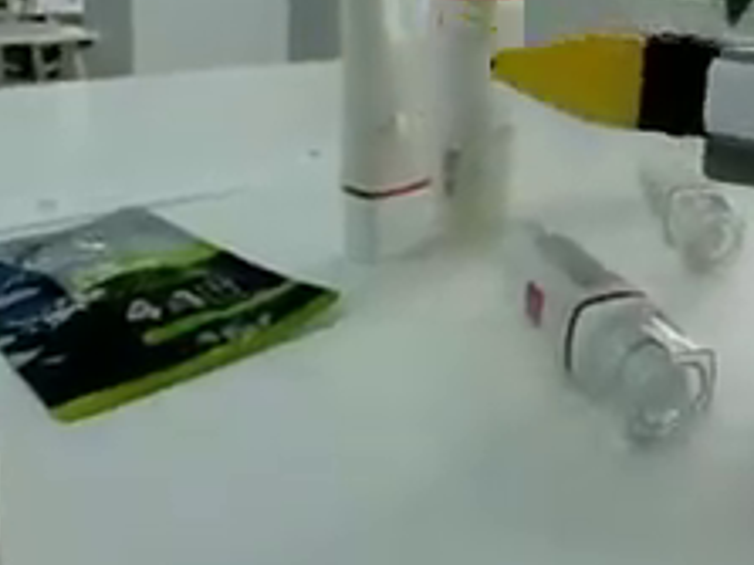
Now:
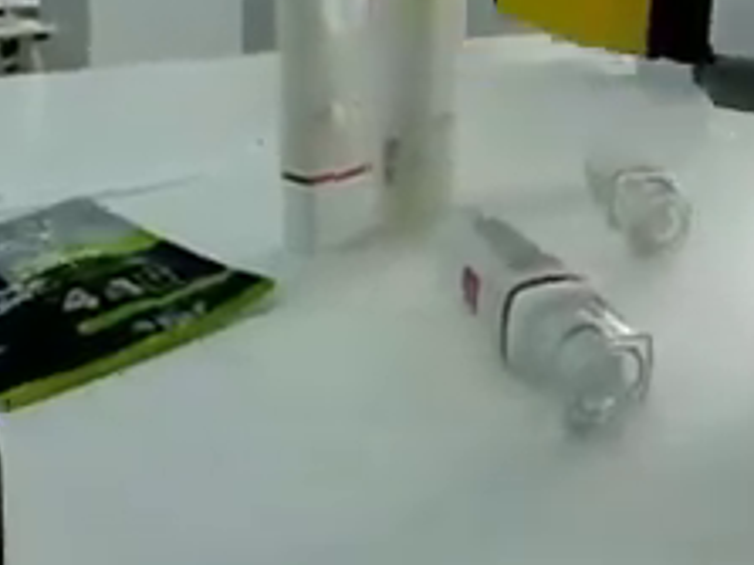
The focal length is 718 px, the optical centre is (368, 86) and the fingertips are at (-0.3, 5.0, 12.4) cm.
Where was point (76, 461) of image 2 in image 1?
[143, 470]
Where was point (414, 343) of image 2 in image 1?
[475, 354]
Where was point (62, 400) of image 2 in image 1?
[128, 410]
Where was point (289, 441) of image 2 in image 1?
[357, 451]
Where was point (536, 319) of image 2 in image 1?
[601, 335]
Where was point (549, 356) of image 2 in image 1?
[614, 370]
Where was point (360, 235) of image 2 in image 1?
[420, 244]
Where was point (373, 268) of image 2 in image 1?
[436, 279]
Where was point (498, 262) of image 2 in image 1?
[562, 277]
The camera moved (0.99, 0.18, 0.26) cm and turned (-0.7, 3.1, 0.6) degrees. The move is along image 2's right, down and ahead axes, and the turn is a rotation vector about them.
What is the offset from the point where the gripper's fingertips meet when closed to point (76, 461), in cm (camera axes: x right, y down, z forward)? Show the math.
Same point in image 1: (143, 470)
Lens distortion: too large to triangulate
Depth by eye ≈ 15.8 cm
Right of the camera ≈ -7.7 cm
Down from the camera ≈ 9.8 cm
Offset = (right, down, depth) - fingertips = (-7.7, 9.8, 15.8) - (-0.3, 5.0, 12.4) = (-7.4, 4.8, 3.4) cm
Would closing now pinch that exact spot? no
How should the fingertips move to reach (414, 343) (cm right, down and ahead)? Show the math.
Same point in image 1: (475, 354)
Lens distortion: too large to triangulate
Depth by eye ≈ 23.3 cm
Right of the camera ≈ 1.6 cm
Down from the camera ≈ 8.7 cm
Offset = (right, down, depth) - fingertips = (1.6, 8.7, 23.3) - (-0.3, 5.0, 12.4) = (1.9, 3.7, 10.9) cm
Would closing now pinch that exact spot? no
